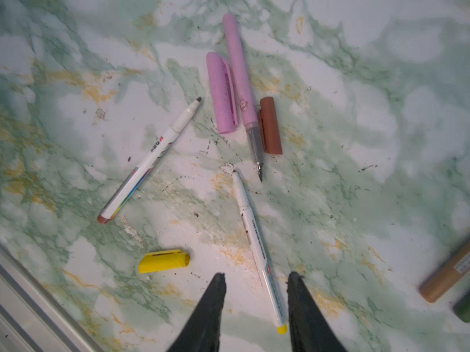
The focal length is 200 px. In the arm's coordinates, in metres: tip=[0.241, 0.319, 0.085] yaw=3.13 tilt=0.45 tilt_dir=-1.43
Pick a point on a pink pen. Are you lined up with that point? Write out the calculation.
Pink pen: pixel (239, 76)
Spot straight below the gripper: (258, 235)
Gap right in the picture ≈ -0.014 m
Gap up in the picture ≈ 0.117 m
Picture right, in the arm's axes = (cos(yaw), sin(yaw)) = (cos(3.13), sin(3.13)) = (-1.000, 0.012)
Picture up, in the arm's axes = (-sin(yaw), cos(yaw)) = (-0.012, -1.000)
Move = gap right × picture right + gap up × picture up = -0.014 × (-1.000, 0.012) + 0.117 × (-0.012, -1.000) = (0.013, -0.117) m
Goal = tip + move = (0.241, 0.319) + (0.013, -0.117) = (0.254, 0.202) m
Length of the move = √(0.013² + (-0.117)²) = 0.118 m
Lined up (within 0.02 m)? 0.118 ≥ 0.02, so no
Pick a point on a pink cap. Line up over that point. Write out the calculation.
Pink cap: pixel (221, 94)
Spot straight below the gripper: (258, 235)
Gap right in the picture ≈ -0.028 m
Gap up in the picture ≈ 0.105 m
Picture right, in the arm's axes = (cos(yaw), sin(yaw)) = (cos(3.13), sin(3.13)) = (-1.000, 0.012)
Picture up, in the arm's axes = (-sin(yaw), cos(yaw)) = (-0.012, -1.000)
Move = gap right × picture right + gap up × picture up = -0.028 × (-1.000, 0.012) + 0.105 × (-0.012, -1.000) = (0.027, -0.105) m
Goal = tip + move = (0.241, 0.319) + (0.027, -0.105) = (0.268, 0.214) m
Length of the move = √(0.027² + (-0.105)²) = 0.108 m
Lined up before moving (within 0.02 m)? 0.108 ≥ 0.02, so no
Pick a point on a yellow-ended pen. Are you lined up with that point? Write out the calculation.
Yellow-ended pen: pixel (257, 243)
Spot straight below the gripper: (258, 235)
Gap right in the picture ≈ -0.001 m
Gap up in the picture ≈ -0.005 m
Picture right, in the arm's axes = (cos(yaw), sin(yaw)) = (cos(3.13), sin(3.13)) = (-1.000, 0.012)
Picture up, in the arm's axes = (-sin(yaw), cos(yaw)) = (-0.012, -1.000)
Move = gap right × picture right + gap up × picture up = -0.001 × (-1.000, 0.012) + (-0.005) × (-0.012, -1.000) = (0.001, 0.005) m
Goal = tip + move = (0.241, 0.319) + (0.001, 0.005) = (0.242, 0.324) m
Length of the move = √(0.001² + 0.005²) = 0.005 m
Lined up (within 0.02 m)? 0.005 < 0.02, so yes
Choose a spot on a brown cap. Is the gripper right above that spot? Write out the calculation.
Brown cap: pixel (270, 125)
Spot straight below the gripper: (258, 235)
Gap right in the picture ≈ 0.010 m
Gap up in the picture ≈ 0.082 m
Picture right, in the arm's axes = (cos(yaw), sin(yaw)) = (cos(3.13), sin(3.13)) = (-1.000, 0.012)
Picture up, in the arm's axes = (-sin(yaw), cos(yaw)) = (-0.012, -1.000)
Move = gap right × picture right + gap up × picture up = 0.010 × (-1.000, 0.012) + 0.082 × (-0.012, -1.000) = (-0.011, -0.082) m
Goal = tip + move = (0.241, 0.319) + (-0.011, -0.082) = (0.230, 0.237) m
Length of the move = √((-0.011)² + (-0.082)²) = 0.083 m
Lined up (within 0.02 m)? 0.083 ≥ 0.02, so no
